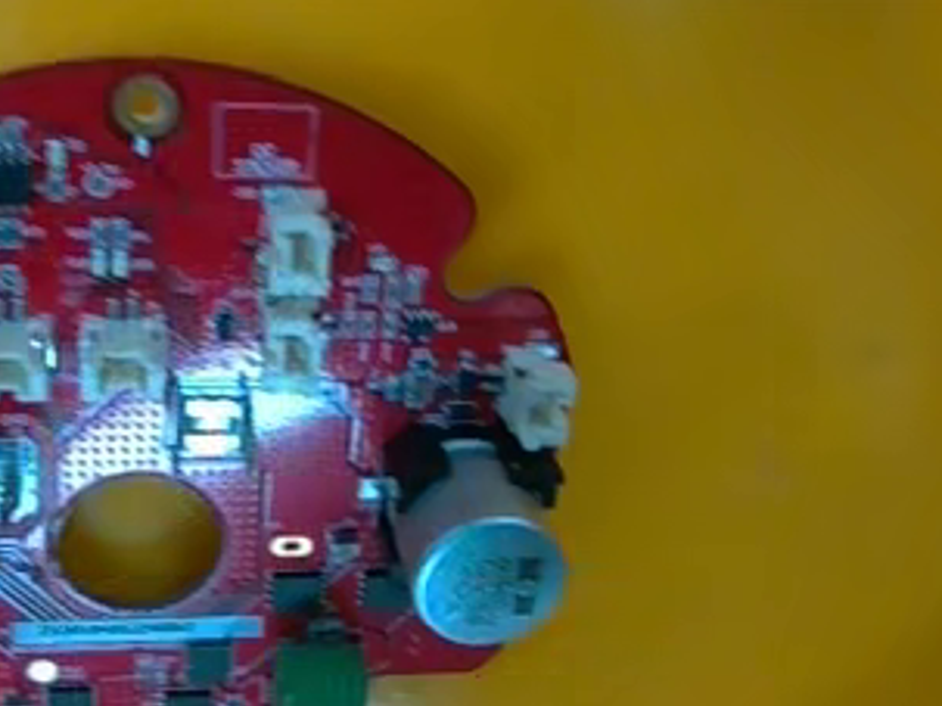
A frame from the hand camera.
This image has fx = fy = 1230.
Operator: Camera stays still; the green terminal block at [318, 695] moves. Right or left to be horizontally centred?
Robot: Right.
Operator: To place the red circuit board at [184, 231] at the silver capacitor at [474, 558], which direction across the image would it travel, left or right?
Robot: Right.
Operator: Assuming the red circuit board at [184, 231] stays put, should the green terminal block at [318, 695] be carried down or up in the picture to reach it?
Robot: Up.
